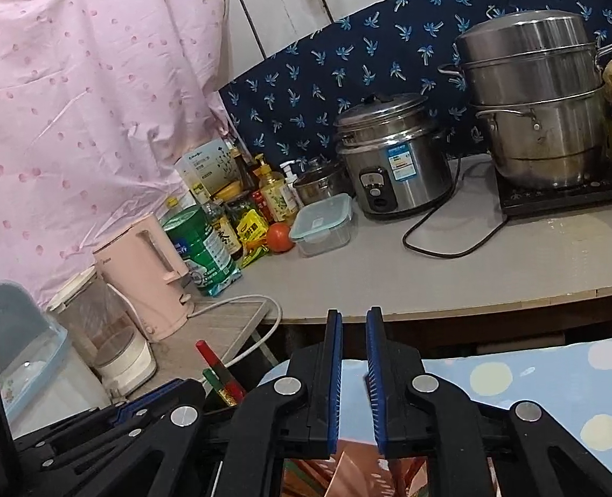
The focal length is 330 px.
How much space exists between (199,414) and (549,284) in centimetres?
47.6

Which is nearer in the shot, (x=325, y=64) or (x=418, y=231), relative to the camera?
(x=418, y=231)

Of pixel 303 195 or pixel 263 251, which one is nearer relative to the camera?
pixel 263 251

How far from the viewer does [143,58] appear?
0.81 metres

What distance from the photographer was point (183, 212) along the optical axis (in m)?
0.81

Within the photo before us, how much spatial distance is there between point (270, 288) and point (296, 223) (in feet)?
0.60

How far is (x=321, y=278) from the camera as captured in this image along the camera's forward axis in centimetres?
67.9

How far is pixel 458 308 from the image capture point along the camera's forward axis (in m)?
0.44

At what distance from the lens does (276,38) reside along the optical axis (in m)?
1.00

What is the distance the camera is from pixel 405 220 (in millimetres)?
735

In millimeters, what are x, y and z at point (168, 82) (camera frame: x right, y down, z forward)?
(-447, -508, 894)

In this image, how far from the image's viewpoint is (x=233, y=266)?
85.0cm

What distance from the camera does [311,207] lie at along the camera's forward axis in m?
0.87

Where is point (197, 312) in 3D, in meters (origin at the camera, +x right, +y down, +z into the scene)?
(-0.241, 0.140, 0.705)

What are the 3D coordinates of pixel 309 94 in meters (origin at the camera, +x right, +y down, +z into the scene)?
(0.000, -0.483, 0.974)

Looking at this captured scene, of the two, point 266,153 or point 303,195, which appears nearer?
point 303,195

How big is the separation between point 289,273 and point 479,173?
1.837 feet

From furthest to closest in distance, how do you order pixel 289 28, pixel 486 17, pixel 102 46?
pixel 289 28
pixel 102 46
pixel 486 17

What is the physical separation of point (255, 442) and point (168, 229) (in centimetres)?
76.7

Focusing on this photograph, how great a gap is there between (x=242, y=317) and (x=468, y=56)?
0.65 meters

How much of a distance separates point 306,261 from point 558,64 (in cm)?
65.7

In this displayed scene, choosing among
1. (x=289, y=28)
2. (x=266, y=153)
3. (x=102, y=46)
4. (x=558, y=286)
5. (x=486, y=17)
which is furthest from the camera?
(x=266, y=153)

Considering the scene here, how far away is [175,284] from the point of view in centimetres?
71.2
